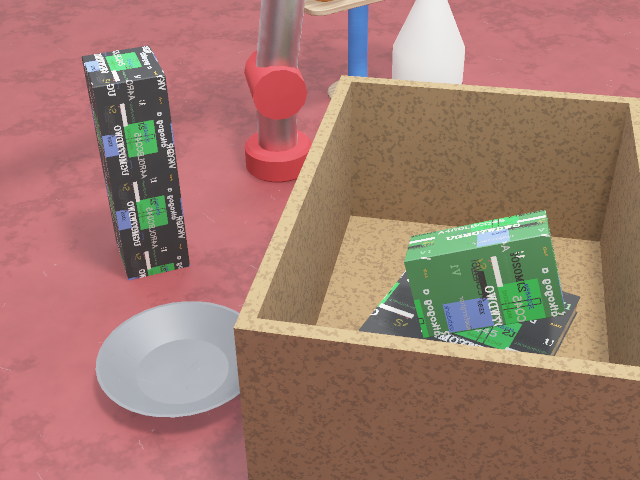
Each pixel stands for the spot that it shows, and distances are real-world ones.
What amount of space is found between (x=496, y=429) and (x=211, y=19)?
105.5 centimetres

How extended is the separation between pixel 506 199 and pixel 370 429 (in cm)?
39.9

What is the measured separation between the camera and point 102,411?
0.78m

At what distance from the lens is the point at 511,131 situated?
0.91 meters

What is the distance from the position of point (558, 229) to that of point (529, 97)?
0.16m

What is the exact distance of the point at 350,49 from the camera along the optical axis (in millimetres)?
1209

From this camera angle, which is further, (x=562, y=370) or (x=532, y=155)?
(x=532, y=155)

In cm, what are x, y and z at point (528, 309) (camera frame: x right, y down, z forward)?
(17.8, 5.9, 75.9)

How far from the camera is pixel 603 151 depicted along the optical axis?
2.951ft

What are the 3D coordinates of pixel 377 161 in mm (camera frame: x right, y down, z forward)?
(62, -85, 961)

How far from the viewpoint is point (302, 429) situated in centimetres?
65.5

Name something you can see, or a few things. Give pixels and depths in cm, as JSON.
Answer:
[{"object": "plate", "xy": [171, 360], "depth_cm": 82.2}]

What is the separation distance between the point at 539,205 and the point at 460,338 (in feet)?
0.71

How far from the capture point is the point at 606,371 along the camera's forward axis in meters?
0.57

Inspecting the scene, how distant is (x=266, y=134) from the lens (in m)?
1.05

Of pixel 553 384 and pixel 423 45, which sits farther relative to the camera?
pixel 423 45

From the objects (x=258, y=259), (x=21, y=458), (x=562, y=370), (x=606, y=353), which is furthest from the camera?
(x=258, y=259)

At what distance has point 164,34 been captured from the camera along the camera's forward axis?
1443 millimetres
